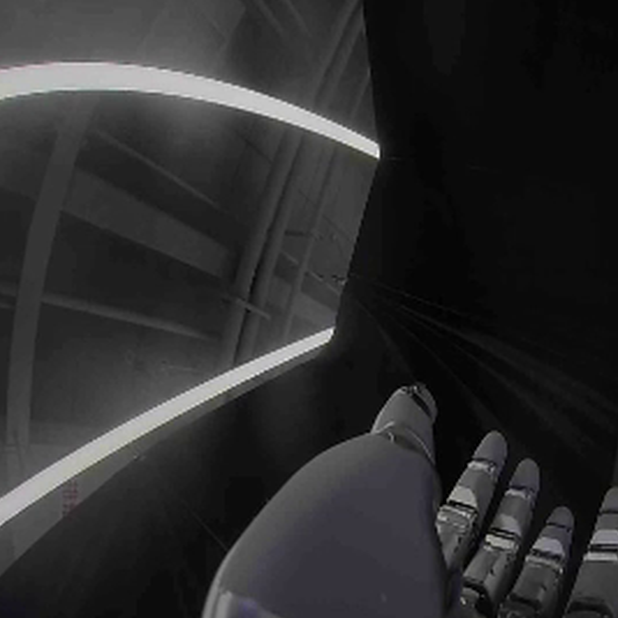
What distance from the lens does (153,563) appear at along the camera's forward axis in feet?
2.032

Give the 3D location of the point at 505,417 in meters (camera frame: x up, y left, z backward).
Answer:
(-0.260, -0.628, -0.844)

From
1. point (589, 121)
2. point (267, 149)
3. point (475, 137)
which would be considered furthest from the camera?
point (267, 149)

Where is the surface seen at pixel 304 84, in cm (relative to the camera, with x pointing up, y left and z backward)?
(162.9, 10.9, -271.0)

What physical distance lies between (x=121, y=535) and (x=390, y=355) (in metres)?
1.052

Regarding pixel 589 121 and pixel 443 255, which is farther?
pixel 443 255

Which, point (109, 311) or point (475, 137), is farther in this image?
point (109, 311)

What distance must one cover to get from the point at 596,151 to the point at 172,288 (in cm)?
259.8

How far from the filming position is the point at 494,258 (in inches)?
43.30

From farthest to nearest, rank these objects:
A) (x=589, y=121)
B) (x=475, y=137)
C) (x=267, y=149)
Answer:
(x=267, y=149) → (x=475, y=137) → (x=589, y=121)

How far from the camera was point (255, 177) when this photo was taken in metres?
2.786

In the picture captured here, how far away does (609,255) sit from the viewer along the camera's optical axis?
2.511 feet

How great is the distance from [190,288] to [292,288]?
89.7cm

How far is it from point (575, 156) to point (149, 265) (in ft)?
8.207

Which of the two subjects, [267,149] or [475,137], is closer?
[475,137]

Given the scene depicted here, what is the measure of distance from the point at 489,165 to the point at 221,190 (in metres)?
2.025

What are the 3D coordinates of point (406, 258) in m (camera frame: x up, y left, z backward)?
(0.197, -0.435, -1.408)

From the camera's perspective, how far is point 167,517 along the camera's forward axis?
740 millimetres

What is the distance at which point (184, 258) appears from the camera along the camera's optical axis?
2.262 meters

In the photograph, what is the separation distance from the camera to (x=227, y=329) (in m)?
2.548

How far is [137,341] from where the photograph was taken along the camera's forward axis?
2.338 meters

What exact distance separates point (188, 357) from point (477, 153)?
242.6 centimetres

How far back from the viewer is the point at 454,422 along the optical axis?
0.924 meters
